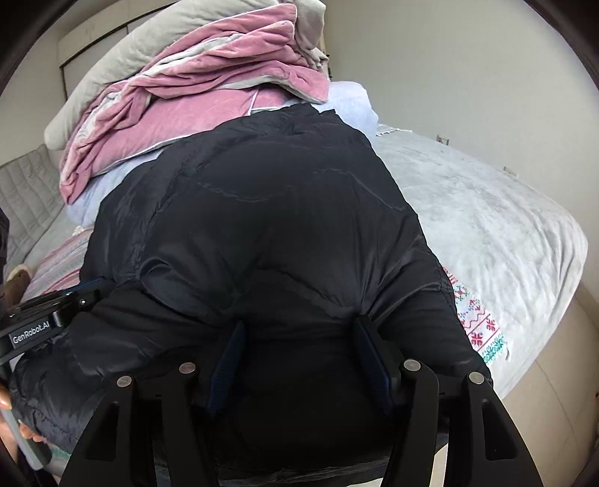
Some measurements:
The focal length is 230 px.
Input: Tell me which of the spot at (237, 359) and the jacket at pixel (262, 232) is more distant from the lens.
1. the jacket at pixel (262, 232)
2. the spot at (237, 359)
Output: 1
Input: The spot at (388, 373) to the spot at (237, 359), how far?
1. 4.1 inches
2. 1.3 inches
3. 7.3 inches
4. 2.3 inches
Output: 4
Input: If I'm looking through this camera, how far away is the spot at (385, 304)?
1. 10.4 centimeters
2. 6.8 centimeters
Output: 1
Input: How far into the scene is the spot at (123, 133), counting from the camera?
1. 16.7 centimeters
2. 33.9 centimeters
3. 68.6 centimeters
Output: 2
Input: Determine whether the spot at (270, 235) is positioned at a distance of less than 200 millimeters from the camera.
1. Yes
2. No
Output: 1
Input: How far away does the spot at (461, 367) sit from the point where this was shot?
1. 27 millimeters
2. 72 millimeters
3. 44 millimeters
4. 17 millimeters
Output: 2
